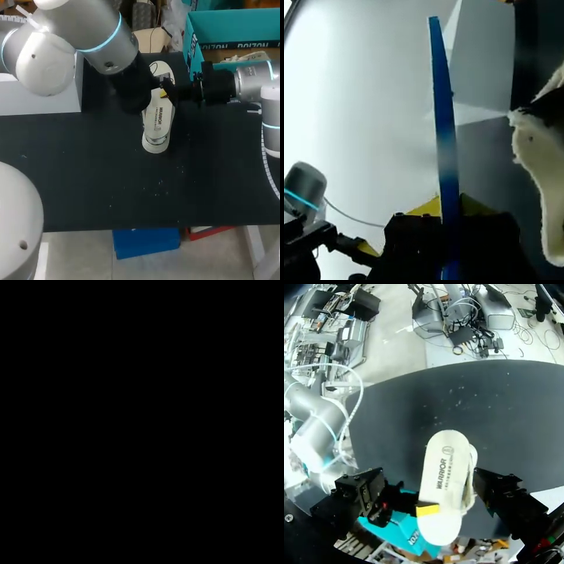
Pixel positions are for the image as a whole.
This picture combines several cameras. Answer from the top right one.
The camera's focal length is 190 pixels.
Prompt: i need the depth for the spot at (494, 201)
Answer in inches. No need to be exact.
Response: About 15 in.

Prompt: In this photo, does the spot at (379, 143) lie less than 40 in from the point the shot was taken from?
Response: Nope.

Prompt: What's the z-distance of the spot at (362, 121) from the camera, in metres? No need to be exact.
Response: About 1.56 m.

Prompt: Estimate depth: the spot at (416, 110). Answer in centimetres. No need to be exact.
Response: About 159 cm.

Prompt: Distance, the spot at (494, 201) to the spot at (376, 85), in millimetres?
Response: About 1431 mm.

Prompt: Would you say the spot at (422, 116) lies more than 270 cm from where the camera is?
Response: Nope.

